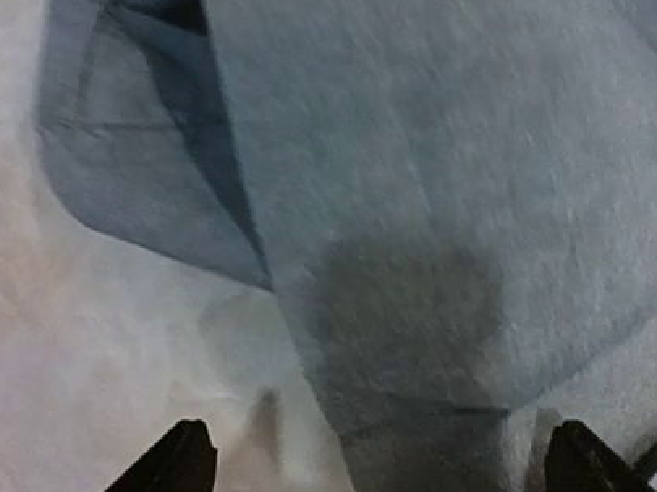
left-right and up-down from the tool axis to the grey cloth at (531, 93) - right 32 millimeters, up 54 millimeters
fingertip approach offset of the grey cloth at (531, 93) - 46 millimeters
